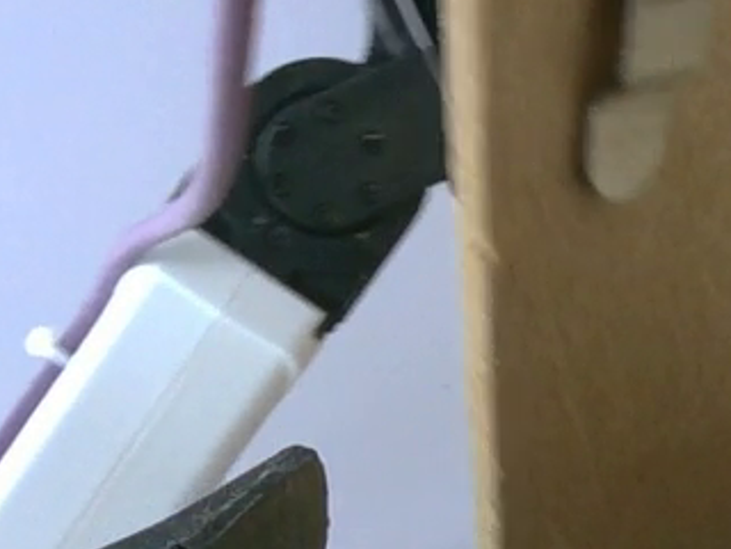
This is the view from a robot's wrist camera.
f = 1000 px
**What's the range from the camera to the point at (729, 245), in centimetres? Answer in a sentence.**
Looking through the camera, the point at (729, 245) is about 9.4 centimetres away.

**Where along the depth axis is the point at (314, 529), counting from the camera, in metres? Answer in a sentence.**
The range from the camera to the point at (314, 529) is 0.145 metres.

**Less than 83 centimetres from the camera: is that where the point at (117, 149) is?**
Yes

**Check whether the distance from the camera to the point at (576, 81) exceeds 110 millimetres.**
No

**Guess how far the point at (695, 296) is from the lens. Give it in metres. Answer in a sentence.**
In this image, the depth of the point at (695, 296) is roughly 0.093 metres.

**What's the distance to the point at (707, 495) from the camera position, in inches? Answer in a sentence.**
The point at (707, 495) appears at a camera distance of 4.3 inches.

